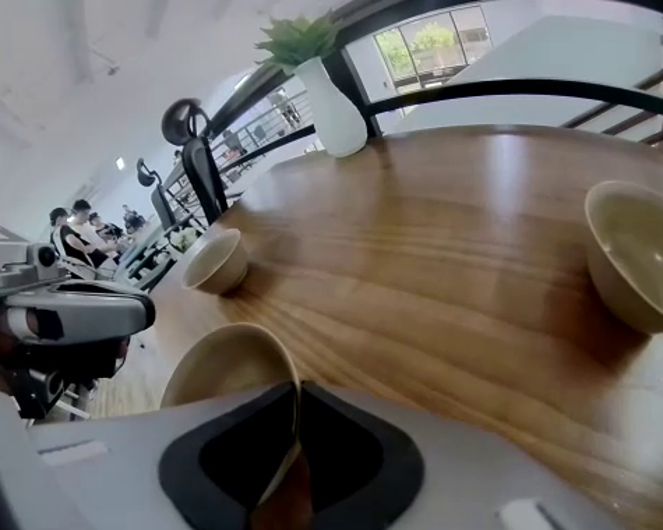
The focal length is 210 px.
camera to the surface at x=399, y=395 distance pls I'd say 4.9 in.
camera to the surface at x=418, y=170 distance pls I'd say 11.5 in.
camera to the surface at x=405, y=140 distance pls I'd say 15.0 in.
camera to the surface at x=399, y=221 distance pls I'd say 9.3 in.
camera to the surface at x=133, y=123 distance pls I'd say 103.2 in.
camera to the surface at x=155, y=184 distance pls I'd say 46.8 in.
